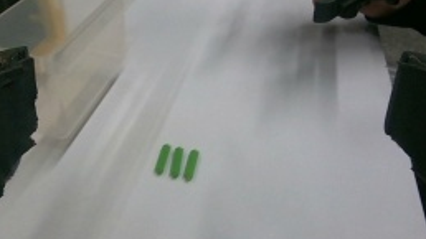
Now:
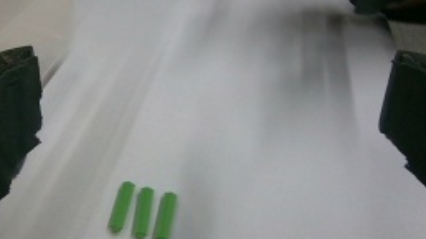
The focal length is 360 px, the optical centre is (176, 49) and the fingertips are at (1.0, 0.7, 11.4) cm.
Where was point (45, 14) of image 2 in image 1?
[107, 40]
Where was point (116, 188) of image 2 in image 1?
[159, 148]
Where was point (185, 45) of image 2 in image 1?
[207, 57]
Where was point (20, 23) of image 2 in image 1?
[91, 50]
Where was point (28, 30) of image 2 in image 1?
[96, 53]
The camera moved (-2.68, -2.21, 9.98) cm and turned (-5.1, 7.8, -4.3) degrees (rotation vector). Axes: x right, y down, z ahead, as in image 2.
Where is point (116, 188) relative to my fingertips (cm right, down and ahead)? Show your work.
In image 1: (159, 148)
Lens distortion: small
With the camera's turn undone = (159, 148) rotated by (5.1, -7.8, 4.3) degrees = (104, 112)
Parallax in y = 112 - 188 = -76 px
Pixels from centre = 112 - 49 = 63 px
Depth = (focal length × move down - pixels from centre × move ahead) / parallax = (360 × (-2.21) - 63 × 9.98) / (-76) = (-795.6 - 628.74) / (-76) = -1424.34 / (-76) = 18.7 cm
Right of the camera = (x - centre x) × depth / focal length = (116 - 176) × 18.7 / 360 = -3.1 cm
Down from the camera = (y - centre y) × depth / focal length = (188 - 49) × 18.7 / 360 = 7.2 cm
From the fingertips = (right, down, depth) - fingertips = (-3.1, 7.2, 18.7) - (1.0, 0.7, 11.4) = (-4.1, 6.5, 7.3) cm
If I closed now, would that point be between the fingertips? no
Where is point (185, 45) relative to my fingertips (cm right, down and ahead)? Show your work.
In image 1: (207, 57)
Lens distortion: small
With the camera's turn undone = (207, 57) rotated by (5.1, -7.8, 4.3) degrees = (158, 25)
Parallax in x = 158 - 185 = -27 px
Pixels from centre = 158 - 176 = -18 px
Depth = (focal length × move right - pixels from centre × move ahead) / parallax = (360 × (-2.68) - (-18) × 9.98) / (-27) = (-964.8 - (-179.64)) / (-27) = -785.16 / (-27) = 29.1 cm
Right of the camera = (x - centre x) × depth / focal length = (185 - 176) × 29.1 / 360 = 0.7 cm
Down from the camera = (y - centre y) × depth / focal length = (45 - 49) × 29.1 / 360 = -0.3 cm
From the fingertips = (right, down, depth) - fingertips = (0.7, -0.3, 29.1) - (1.0, 0.7, 11.4) = (-0.3, -1.0, 17.7) cm
If I closed now, would that point be between the fingertips? no
